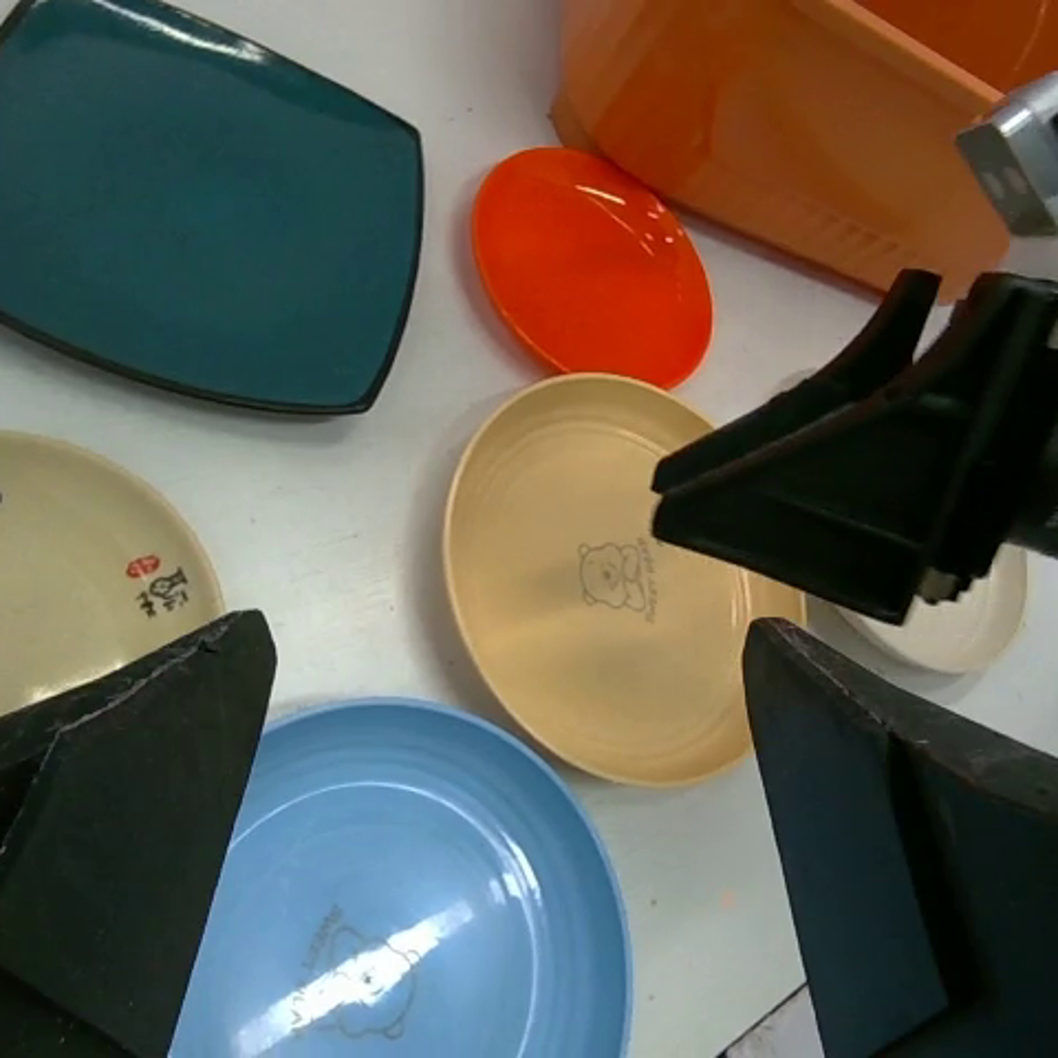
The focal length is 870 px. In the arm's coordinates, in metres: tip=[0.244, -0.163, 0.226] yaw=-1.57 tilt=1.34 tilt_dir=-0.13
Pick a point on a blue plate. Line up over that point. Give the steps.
Blue plate: pixel (170, 203)
Going straight down, the gripper lands at: (249, 782)
Gap right in the image ≈ -0.069 m
Gap up in the image ≈ 0.229 m
Image right, in the arm's axes = (cos(yaw), sin(yaw)) = (cos(-1.57), sin(-1.57)) = (0.001, -1.000)
Image up, in the arm's axes = (-sin(yaw), cos(yaw)) = (1.000, 0.001)
Move = gap right * image right + gap up * image up = -0.069 * (0.001, -1.000) + 0.229 * (1.000, 0.001) = (0.229, 0.069) m
Goal = tip + move = (0.244, -0.163) + (0.229, 0.069) = (0.473, -0.094) m
Length of the move = sqrt(0.229^2 + 0.069^2) = 0.239 m
Lined up before the move (within 0.02 m)? 0.239 >= 0.02, so no
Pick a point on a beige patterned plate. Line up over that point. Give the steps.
Beige patterned plate: pixel (602, 629)
Going straight down, the gripper lands at: (249, 782)
Gap right in the image ≈ 0.150 m
Gap up in the image ≈ 0.081 m
Image right, in the arm's axes = (cos(yaw), sin(yaw)) = (cos(-1.57), sin(-1.57)) = (0.001, -1.000)
Image up, in the arm's axes = (-sin(yaw), cos(yaw)) = (1.000, 0.001)
Move = gap right * image right + gap up * image up = 0.150 * (0.001, -1.000) + 0.081 * (1.000, 0.001) = (0.081, -0.150) m
Goal = tip + move = (0.244, -0.163) + (0.081, -0.150) = (0.325, -0.313) m
Length of the move = sqrt(0.081^2 + (-0.150)^2) = 0.170 m
Lined up before the move (within 0.02 m)? 0.170 >= 0.02, so no
